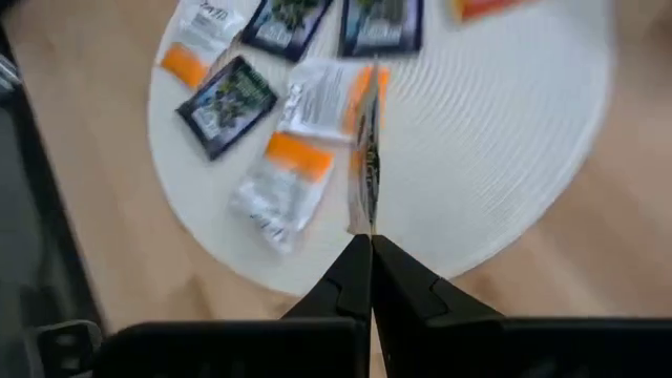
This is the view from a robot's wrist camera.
Which of these is closer to the viewer: the white-and-orange sachet at (280, 181) or point (541, 296)? point (541, 296)
Which of these is closer to the viewer: point (260, 70) or point (436, 98)? point (436, 98)
Which of these is closer to the viewer: point (347, 271) or point (244, 179)? point (347, 271)
Which of these is closer to the viewer: point (357, 303) or point (48, 188)? point (357, 303)
dist point (260, 70) to the white-and-orange sachet at (280, 181)? 0.101 meters
